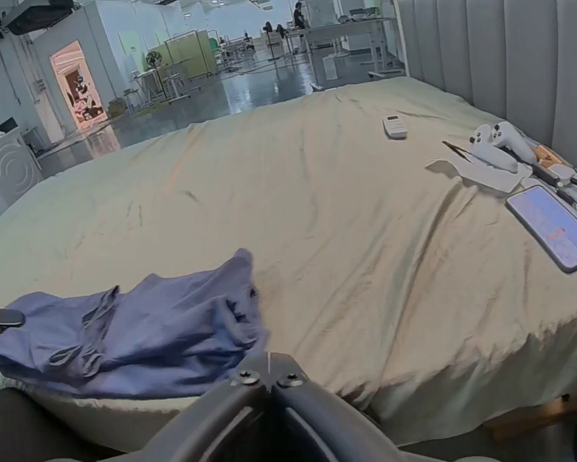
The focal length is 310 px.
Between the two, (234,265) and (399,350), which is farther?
(234,265)

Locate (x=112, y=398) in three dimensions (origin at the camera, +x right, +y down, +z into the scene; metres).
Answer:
(-0.197, 0.192, 0.276)

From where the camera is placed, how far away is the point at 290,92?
367.4 centimetres

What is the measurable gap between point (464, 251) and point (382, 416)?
224 mm

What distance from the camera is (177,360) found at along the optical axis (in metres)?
0.296

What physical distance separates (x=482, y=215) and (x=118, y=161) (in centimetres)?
117.4

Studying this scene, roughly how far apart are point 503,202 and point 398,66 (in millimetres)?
4105

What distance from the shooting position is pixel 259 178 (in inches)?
25.07

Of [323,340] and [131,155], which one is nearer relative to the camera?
[323,340]

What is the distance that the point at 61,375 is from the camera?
282 millimetres

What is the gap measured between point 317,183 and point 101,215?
0.539 meters

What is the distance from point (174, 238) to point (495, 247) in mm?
505

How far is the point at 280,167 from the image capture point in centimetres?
66.0

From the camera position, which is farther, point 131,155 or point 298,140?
point 131,155

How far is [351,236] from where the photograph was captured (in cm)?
42.9

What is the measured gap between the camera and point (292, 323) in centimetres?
33.1

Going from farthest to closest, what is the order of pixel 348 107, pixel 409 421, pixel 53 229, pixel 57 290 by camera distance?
pixel 348 107
pixel 53 229
pixel 57 290
pixel 409 421

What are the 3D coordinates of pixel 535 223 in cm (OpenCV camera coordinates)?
(35.7, -0.9, 35.1)

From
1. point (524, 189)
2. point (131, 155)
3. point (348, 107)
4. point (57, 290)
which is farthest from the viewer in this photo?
point (131, 155)

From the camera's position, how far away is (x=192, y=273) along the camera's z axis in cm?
43.5

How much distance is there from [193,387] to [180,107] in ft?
17.244

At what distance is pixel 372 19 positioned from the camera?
2.747 m

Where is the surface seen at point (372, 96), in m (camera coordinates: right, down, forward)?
(0.292, -0.454, 0.954)
